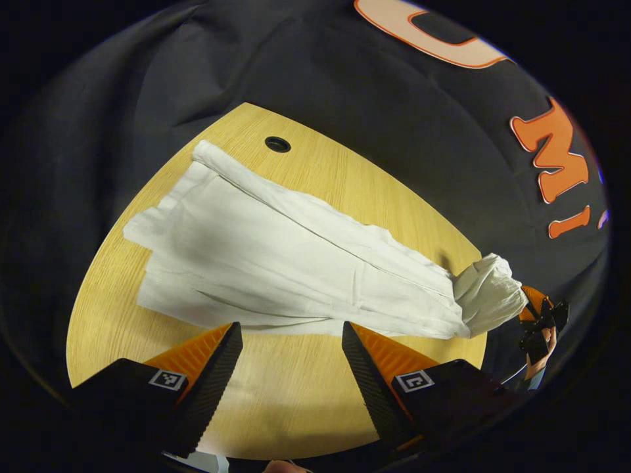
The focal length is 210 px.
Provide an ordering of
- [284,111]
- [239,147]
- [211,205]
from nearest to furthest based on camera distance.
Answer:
[211,205] → [239,147] → [284,111]

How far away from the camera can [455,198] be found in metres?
0.549

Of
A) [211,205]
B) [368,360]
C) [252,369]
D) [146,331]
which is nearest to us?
[368,360]

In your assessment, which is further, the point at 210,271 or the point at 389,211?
the point at 389,211

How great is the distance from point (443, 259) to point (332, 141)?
457 mm

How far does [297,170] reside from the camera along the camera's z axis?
36.3cm

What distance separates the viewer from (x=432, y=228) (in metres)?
0.538

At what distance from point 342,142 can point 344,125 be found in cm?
5.7

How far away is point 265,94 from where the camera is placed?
0.371 metres

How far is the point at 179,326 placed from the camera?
0.171 metres

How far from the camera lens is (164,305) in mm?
173

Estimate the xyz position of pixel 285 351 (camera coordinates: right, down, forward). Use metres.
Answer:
(-0.033, 0.160, 0.222)

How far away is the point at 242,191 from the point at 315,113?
306 millimetres

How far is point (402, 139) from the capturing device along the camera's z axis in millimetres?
430

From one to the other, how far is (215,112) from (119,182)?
37.1 cm

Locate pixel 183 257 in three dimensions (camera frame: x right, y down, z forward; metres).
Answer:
(-0.154, 0.028, 0.211)

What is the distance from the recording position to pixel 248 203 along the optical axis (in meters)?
0.277

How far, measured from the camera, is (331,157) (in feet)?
1.423

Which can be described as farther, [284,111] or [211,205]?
[284,111]

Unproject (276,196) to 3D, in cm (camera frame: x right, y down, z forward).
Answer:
(-5.5, -6.6, 29.1)

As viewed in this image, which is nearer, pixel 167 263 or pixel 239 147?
pixel 167 263

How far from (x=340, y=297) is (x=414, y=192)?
0.457 m

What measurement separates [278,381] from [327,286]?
0.169 metres
